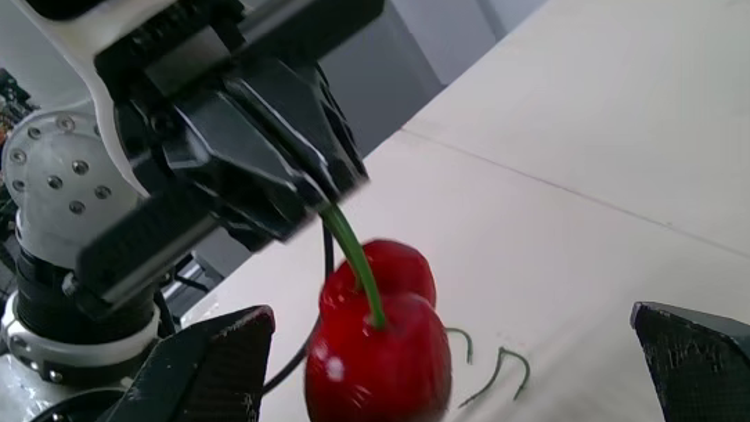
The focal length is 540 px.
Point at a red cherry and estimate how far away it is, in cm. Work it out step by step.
Pixel: (377, 383)
Opposite edges: (306, 384), (450, 373)
Size in pixels = √((450 - 306)² + (384 - 373)²) = 144 px
Real size ≈ 2.8 cm
Depth = focal length × real size / size in pixels = 540 × 2.8 / 144 = 10.5 cm
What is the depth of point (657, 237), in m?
0.347
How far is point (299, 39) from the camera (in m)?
0.128
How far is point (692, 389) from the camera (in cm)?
8.3
